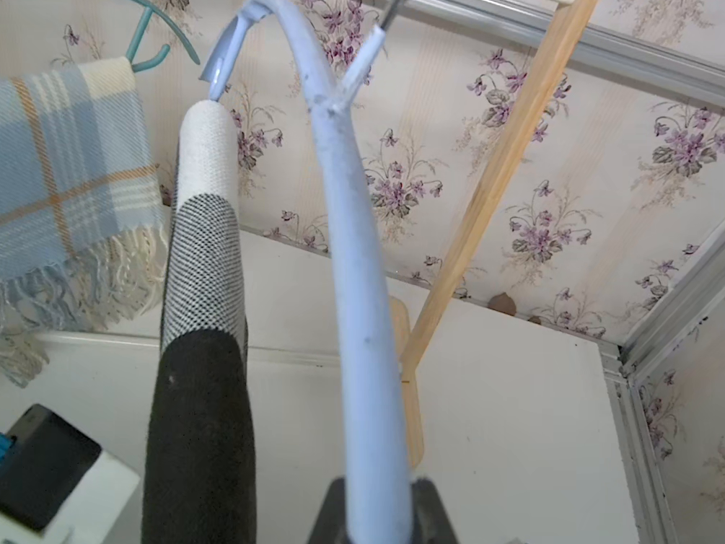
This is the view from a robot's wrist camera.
Question: Check: the spot at 620,299 nearer than 340 mm to camera? (Y/N)
Answer: N

Question: How far away does the spot at 93,47 sit from the point where this was shot? Use a full sentence.
Answer: Seen from the camera, the spot at 93,47 lies at a depth of 639 mm.

Question: Length of the straight line joining the spot at 122,332 and the spot at 620,299? Use a full sentence.
Answer: Measured in 3D, the distance from the spot at 122,332 to the spot at 620,299 is 693 mm.

Question: Which lies at a shorter distance from the camera: the spot at 357,73 or the spot at 474,483? Use a full sentence.
Answer: Between the spot at 474,483 and the spot at 357,73, the nearer to the camera turns out to be the spot at 357,73.

Question: distance from camera to the spot at 122,332? Use a full sentence.
Answer: The depth at the spot at 122,332 is 585 mm.

